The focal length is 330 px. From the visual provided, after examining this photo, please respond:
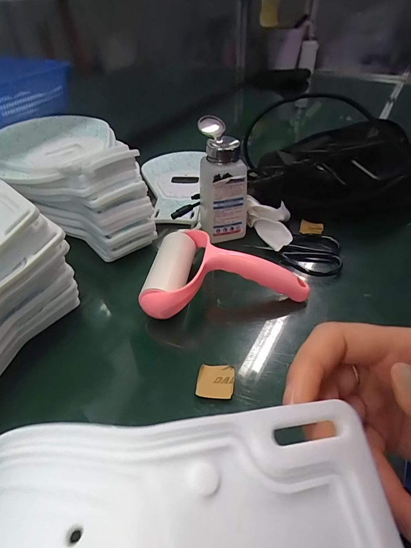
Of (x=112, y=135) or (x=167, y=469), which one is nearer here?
(x=167, y=469)

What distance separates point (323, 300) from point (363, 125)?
28.4cm

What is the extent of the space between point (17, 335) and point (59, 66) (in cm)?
78.8

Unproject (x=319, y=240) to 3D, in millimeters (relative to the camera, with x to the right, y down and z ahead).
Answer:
(153, -45, 443)

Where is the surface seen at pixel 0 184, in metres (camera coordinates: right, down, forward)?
(-0.179, -0.078, 0.287)

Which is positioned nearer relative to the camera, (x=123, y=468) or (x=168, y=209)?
(x=123, y=468)

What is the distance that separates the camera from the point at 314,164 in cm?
46.9

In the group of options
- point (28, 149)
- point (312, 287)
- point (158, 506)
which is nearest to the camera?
point (158, 506)

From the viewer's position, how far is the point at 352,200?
46.3cm

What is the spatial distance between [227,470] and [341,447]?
0.04 m

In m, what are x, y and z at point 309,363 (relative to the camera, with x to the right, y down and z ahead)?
(0.039, 0.034, 0.123)

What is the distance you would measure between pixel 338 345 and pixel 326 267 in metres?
0.30

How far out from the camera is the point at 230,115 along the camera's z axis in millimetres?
1310

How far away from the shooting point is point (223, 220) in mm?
424

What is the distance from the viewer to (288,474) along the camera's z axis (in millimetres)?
95

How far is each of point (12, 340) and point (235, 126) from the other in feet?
4.22

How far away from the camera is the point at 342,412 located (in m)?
0.11

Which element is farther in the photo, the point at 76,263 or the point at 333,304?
the point at 76,263

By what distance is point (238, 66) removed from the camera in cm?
125.7

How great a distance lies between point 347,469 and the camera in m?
0.10

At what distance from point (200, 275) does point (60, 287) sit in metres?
0.14

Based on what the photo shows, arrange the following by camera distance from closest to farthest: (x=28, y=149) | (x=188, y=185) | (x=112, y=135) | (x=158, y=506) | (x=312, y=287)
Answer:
(x=158, y=506), (x=312, y=287), (x=28, y=149), (x=112, y=135), (x=188, y=185)

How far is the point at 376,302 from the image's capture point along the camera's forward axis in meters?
0.37
